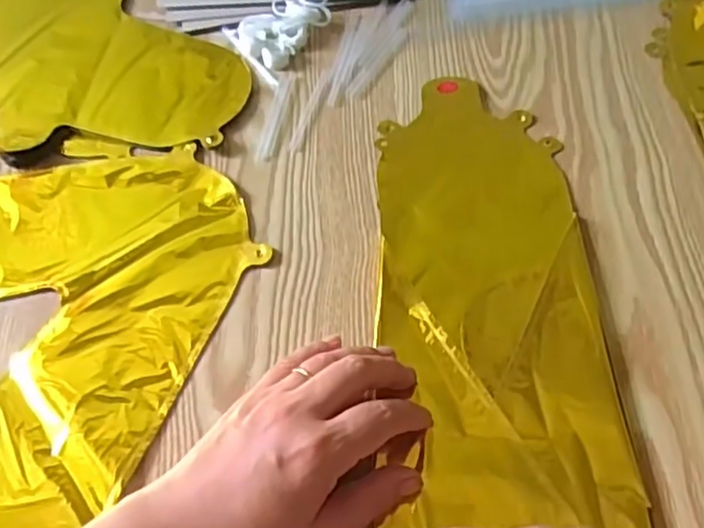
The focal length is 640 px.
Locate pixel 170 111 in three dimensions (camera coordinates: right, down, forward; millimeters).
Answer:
(-134, -112, 477)

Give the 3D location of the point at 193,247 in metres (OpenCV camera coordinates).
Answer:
(-0.101, -0.011, 0.410)

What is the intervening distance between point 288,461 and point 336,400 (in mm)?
39

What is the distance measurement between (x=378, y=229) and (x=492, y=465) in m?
0.16

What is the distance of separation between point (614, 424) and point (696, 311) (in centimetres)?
9.2

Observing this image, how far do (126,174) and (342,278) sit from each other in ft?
0.58

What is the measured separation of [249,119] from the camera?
47.3 cm

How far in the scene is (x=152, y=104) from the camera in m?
0.48

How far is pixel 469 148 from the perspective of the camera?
1.456 feet

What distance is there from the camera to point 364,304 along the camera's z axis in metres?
0.38

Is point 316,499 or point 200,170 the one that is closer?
point 316,499

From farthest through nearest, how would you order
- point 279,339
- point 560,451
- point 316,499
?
point 279,339 → point 560,451 → point 316,499

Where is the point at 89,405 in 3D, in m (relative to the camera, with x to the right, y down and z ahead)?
(-0.146, 0.079, 0.353)

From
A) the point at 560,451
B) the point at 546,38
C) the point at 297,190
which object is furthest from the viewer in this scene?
the point at 546,38

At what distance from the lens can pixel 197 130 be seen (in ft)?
1.51

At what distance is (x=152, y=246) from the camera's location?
416 mm

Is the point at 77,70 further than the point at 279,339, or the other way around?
the point at 77,70

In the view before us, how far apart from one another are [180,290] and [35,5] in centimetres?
33.3

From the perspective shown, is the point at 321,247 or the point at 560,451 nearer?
the point at 560,451

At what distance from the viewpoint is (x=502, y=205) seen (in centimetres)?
41.4

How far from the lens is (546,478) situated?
1.028ft

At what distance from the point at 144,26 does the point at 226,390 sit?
33.9 cm

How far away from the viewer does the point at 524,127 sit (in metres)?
0.45
